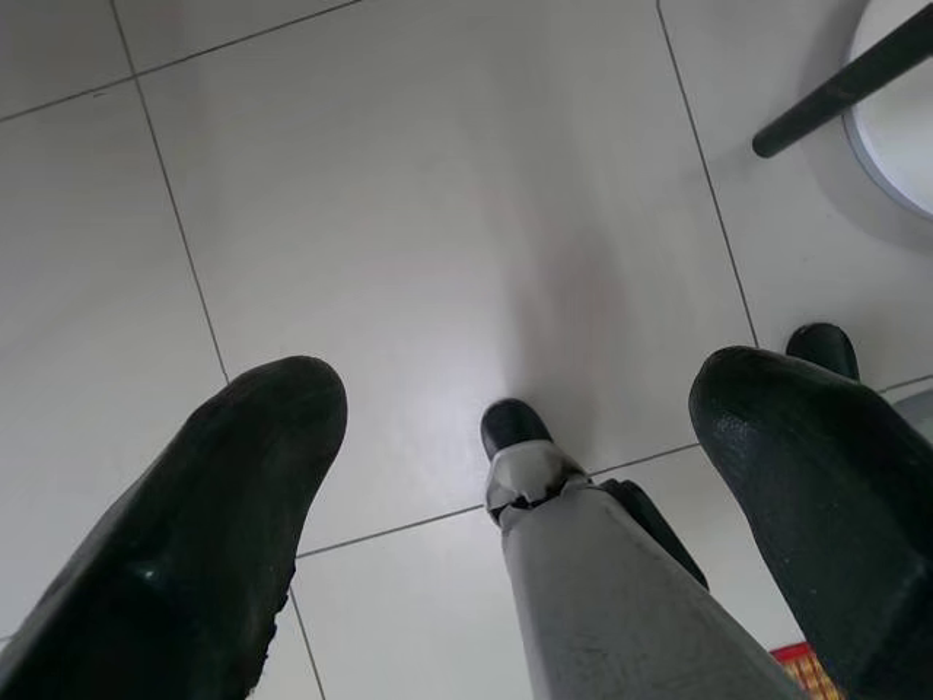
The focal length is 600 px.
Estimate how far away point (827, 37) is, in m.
0.622
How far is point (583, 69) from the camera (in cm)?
63.3
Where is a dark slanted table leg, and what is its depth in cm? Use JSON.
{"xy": [838, 83], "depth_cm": 46.3}
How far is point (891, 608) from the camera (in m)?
0.060
